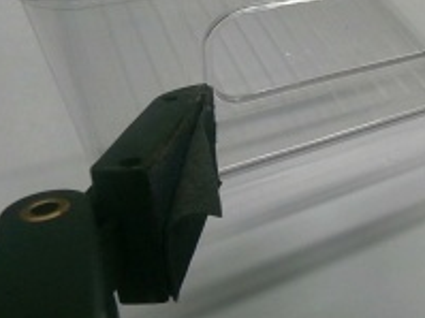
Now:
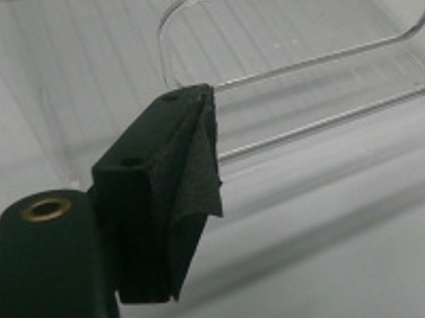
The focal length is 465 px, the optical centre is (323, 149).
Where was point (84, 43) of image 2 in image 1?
[133, 50]
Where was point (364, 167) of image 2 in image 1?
[385, 178]
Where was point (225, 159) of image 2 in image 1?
[250, 165]
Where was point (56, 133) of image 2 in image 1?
[98, 134]
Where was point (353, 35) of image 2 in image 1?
[376, 48]
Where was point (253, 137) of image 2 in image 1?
[278, 145]
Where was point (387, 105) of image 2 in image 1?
[408, 118]
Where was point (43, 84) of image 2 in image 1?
[92, 87]
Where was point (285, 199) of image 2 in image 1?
[308, 206]
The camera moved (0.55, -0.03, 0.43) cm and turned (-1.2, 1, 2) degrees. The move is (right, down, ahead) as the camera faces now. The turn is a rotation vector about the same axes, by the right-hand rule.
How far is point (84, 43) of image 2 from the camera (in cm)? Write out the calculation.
Match in image 1: (133, 50)
Lens distortion: small
Corrected for the turn = (133, 50) rotated by (1.2, -1, -2) degrees = (119, 46)
Disparity in x = 119 − 84 = 35 px
Pixels from centre = 119 − 323 = -204 px
Depth = (focal length × move right − pixels from centre × move ahead) ÷ disparity = (465 × 0.55 − (-204) × 0.43) ÷ 35 = (255.75 − (-87.72)) ÷ 35 = 343.47 ÷ 35 = 9.8 cm
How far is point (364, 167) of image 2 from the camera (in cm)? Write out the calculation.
Match in image 1: (385, 178)
Lens distortion: small
Corrected for the turn = (385, 178) rotated by (1.2, -1, -2) degrees = (378, 166)
Disparity in x = 378 − 364 = 14 px
Pixels from centre = 378 − 323 = 55 px
Depth = (focal length × move right − pixels from centre × move ahead) ÷ disparity = (465 × 0.55 − 55 × 0.43) ÷ 14 = (255.75 − 23.65) ÷ 14 = 232.1 ÷ 14 = 16.6 cm
